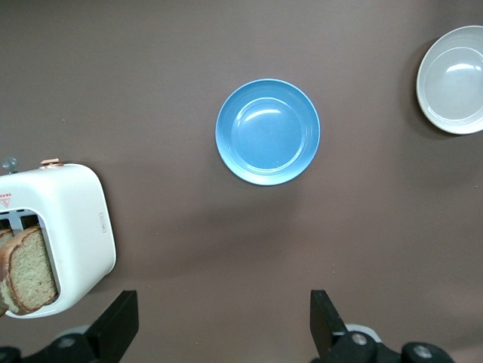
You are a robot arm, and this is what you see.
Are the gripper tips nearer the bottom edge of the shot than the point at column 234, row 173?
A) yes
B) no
A) yes
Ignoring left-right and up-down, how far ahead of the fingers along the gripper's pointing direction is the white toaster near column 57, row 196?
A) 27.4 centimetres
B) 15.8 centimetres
A) 27.4 centimetres
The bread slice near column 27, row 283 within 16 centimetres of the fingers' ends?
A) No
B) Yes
A) No
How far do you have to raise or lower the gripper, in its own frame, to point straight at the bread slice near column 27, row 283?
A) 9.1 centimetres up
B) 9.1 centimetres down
B) 9.1 centimetres down
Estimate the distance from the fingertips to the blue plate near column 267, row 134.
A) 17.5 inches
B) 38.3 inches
A) 17.5 inches
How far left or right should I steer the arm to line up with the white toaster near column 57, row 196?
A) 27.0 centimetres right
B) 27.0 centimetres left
B) 27.0 centimetres left
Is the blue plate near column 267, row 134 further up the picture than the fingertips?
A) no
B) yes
B) yes
